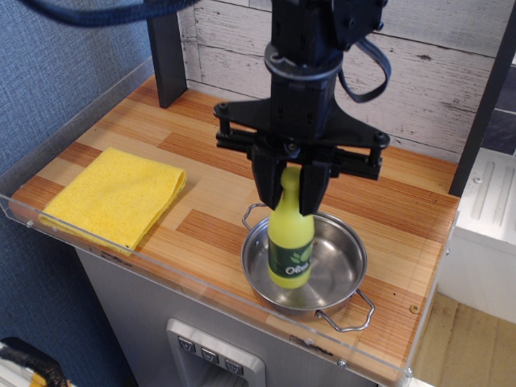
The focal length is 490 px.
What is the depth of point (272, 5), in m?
0.229
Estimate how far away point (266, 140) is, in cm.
29.1
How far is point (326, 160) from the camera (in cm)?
28.1
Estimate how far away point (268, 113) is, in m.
0.286
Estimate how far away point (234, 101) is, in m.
0.294
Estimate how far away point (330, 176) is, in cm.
28.6
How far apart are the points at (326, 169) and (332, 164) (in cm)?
0.5
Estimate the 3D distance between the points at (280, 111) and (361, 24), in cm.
6.1
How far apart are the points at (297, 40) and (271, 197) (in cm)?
11.4
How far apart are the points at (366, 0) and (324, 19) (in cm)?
2.1
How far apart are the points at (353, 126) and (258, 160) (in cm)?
5.9
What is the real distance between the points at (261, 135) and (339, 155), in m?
0.047
